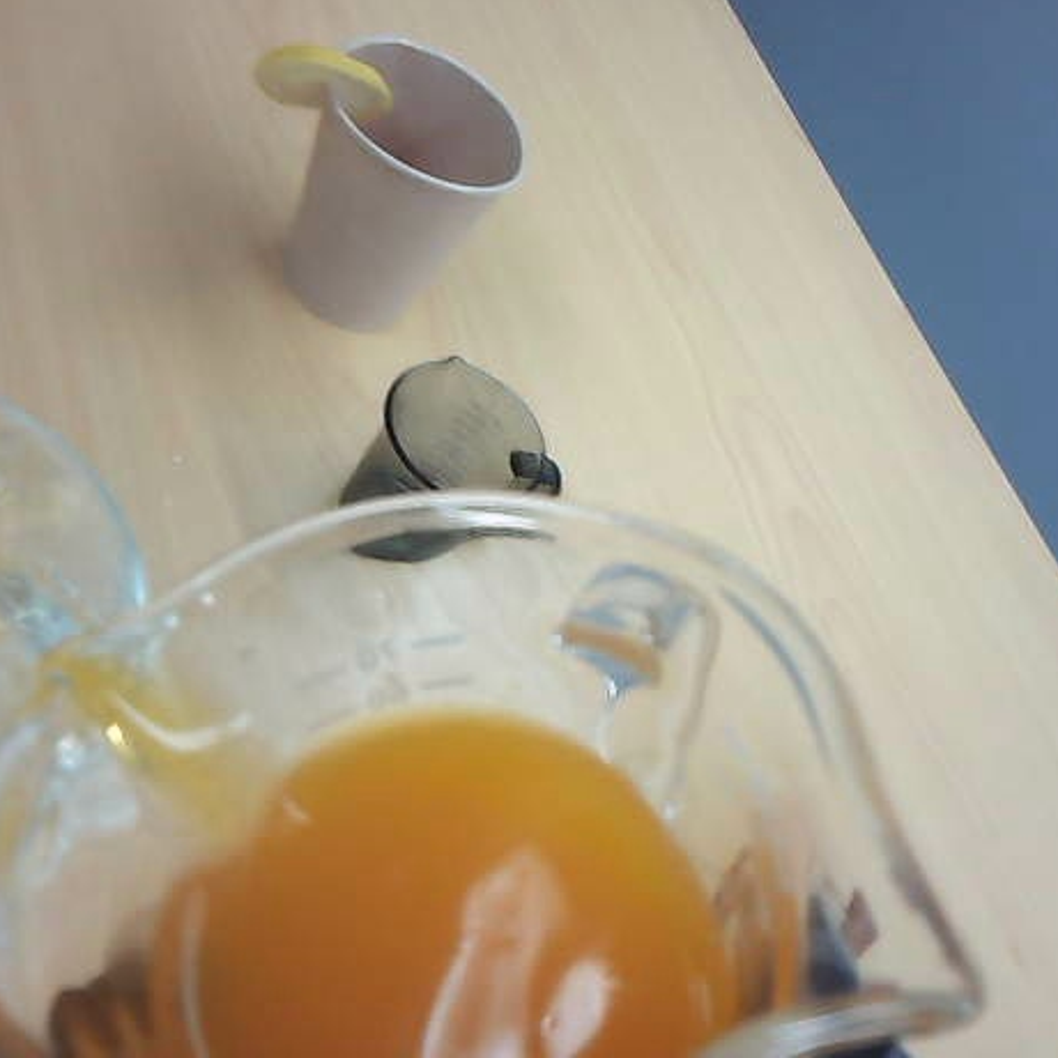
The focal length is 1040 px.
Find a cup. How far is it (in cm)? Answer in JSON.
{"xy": [401, 182], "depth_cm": 35.8}
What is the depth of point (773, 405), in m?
0.55
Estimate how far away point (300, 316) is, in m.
0.42
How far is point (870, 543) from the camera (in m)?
0.54
